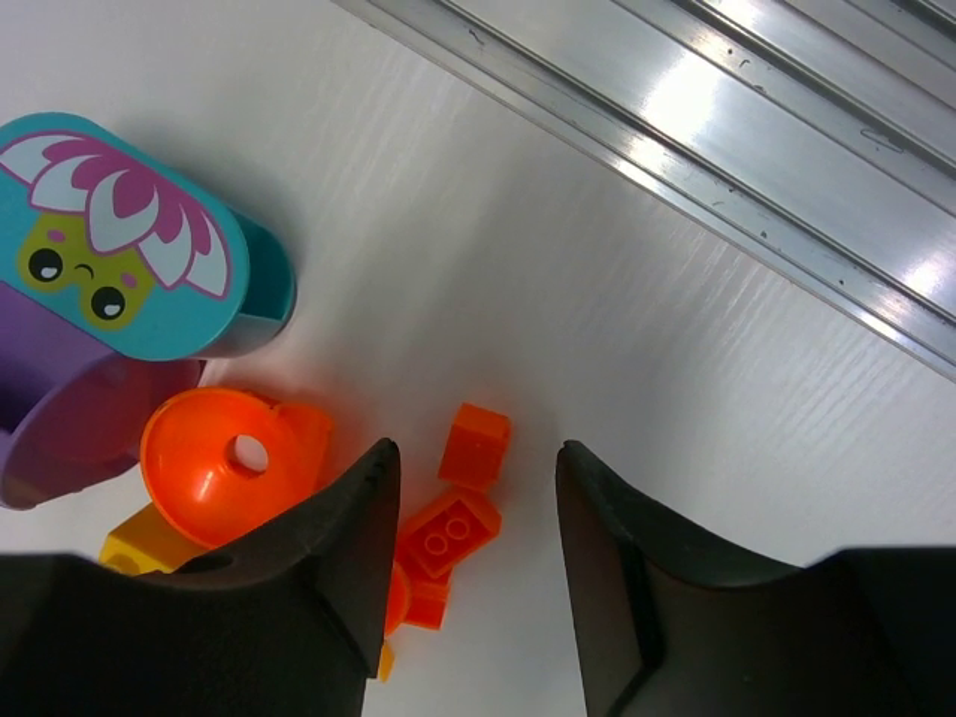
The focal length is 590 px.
Approach-axis distance from fingertips to the aluminium rail, please. I need it in metres. 0.063 meters.
Sideways adjustment for the aluminium rail, in metres? Right: 0.061 meters.
How far are you from the orange two-stud brick? Measure from the fingertips. I need it in metres. 0.027 meters.
how far the small orange cube from gripper fingers
I need it in metres. 0.003 meters.
